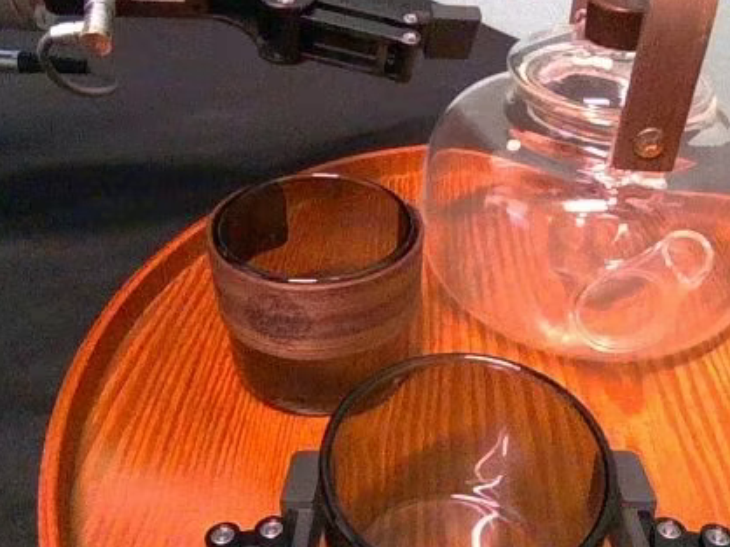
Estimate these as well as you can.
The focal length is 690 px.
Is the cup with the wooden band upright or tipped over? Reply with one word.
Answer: Upright
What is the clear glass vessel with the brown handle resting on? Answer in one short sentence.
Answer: It is resting on a round, orange-brown wooden tray.
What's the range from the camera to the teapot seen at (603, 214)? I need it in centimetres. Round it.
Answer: 21 cm.
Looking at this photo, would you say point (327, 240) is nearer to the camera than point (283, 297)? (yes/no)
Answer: No.
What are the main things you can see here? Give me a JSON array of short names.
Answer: ["round wooden tray", "dark glass cup with wooden band", "dark glass cup in gripper", "clear glass teapot", "black gripper", "black robotic arm part", "dark cloth"]
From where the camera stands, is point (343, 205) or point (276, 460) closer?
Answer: Point (276, 460).
